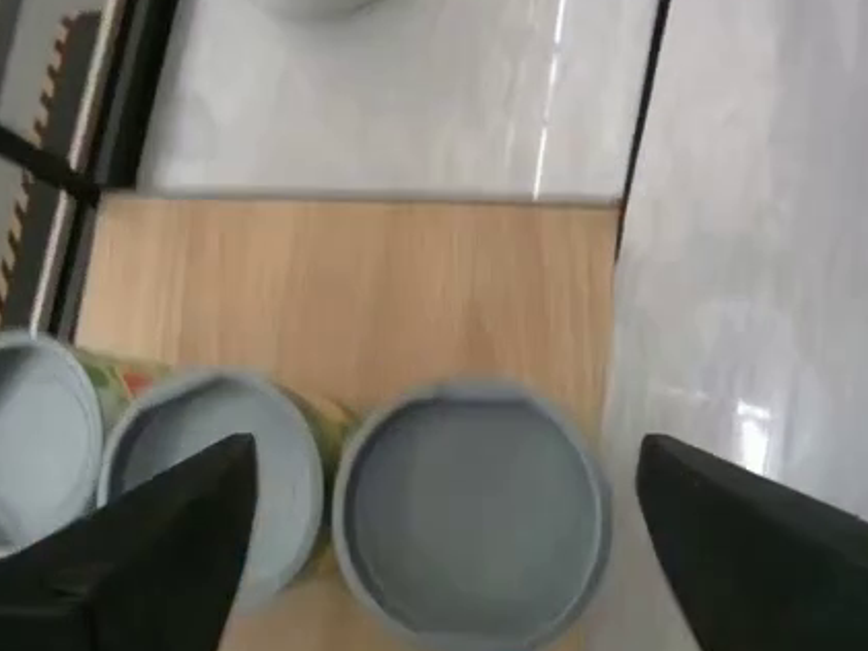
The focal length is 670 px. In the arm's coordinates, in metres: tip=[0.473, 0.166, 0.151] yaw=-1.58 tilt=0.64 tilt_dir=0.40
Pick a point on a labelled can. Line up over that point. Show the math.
Labelled can: at (27, 398)
Spot straight below the gripper: (492, 473)
Offset right in the picture: about -0.133 m
Offset up in the picture: about 0.023 m
Picture right, in the arm's axes = (cos(yaw), sin(yaw)) = (cos(-1.58), sin(-1.58)) = (-0.009, -1.000)
Picture up, in the arm's axes = (-sin(yaw), cos(yaw)) = (1.000, -0.009)
Move = offset right * picture right + offset up * picture up = -0.133 * (-0.009, -1.000) + 0.023 * (1.000, -0.009) = (0.024, 0.133) m
New position = tip + move = (0.473, 0.166) + (0.024, 0.133) = (0.497, 0.299) m
Distance to move = sqrt(0.024^2 + 0.133^2) = 0.135 m
Lined up before the move (within 0.02 m)? 0.135 >= 0.02, so no
